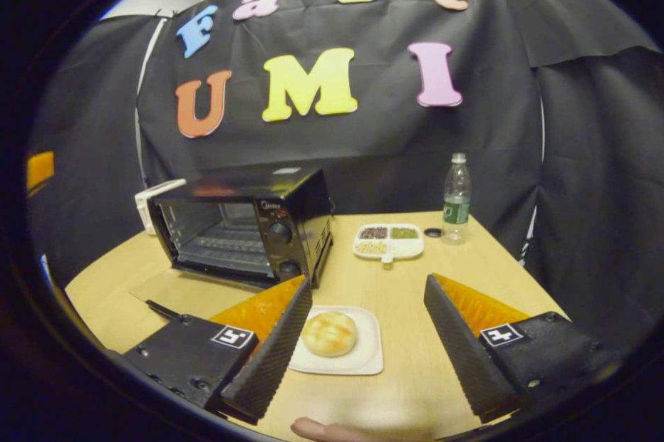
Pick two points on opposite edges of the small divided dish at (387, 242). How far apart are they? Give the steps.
Physical size ≈ 16.2 cm
Opposite edges: (353, 243), (423, 243)
Apparent size = 423 - 353 = 70 px
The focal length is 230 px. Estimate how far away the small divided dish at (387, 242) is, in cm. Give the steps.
Depth = focal length * physical size / apparent size = 230 * 16.2 / 70 = 53.2 cm
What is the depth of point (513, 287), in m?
0.304
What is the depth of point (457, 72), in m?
0.674
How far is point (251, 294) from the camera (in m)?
0.344
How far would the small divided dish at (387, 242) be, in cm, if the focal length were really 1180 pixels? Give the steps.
Depth = focal length * physical size / apparent size = 1180 * 16.2 / 70 = 273.1 cm
